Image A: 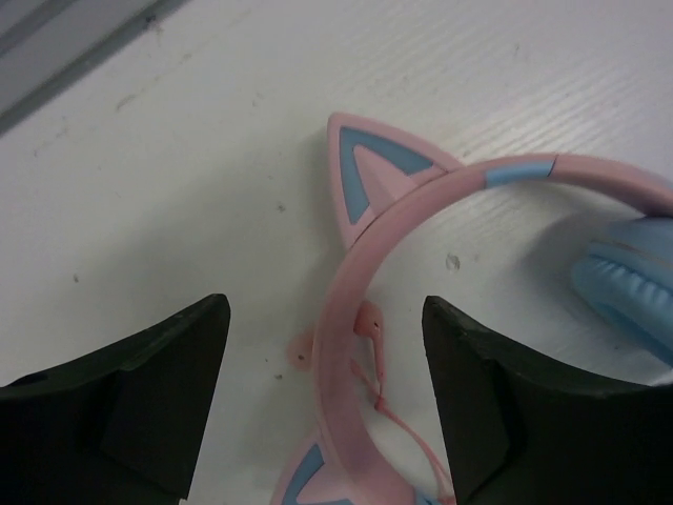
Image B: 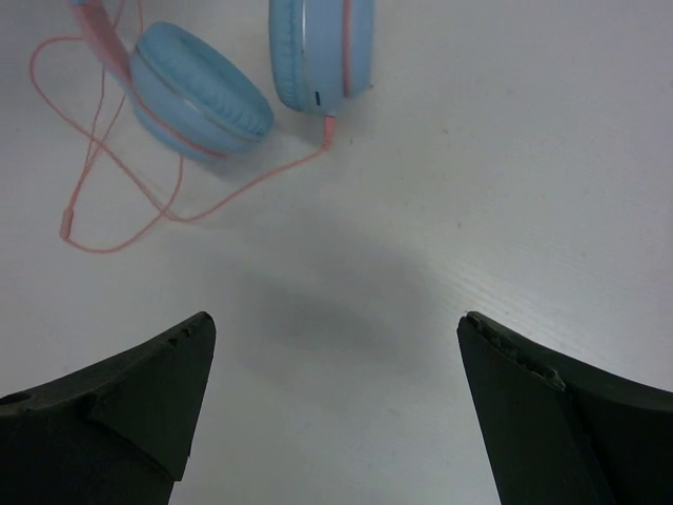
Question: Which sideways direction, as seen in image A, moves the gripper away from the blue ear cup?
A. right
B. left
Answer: B

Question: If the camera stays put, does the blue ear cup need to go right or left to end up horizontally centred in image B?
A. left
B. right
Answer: B

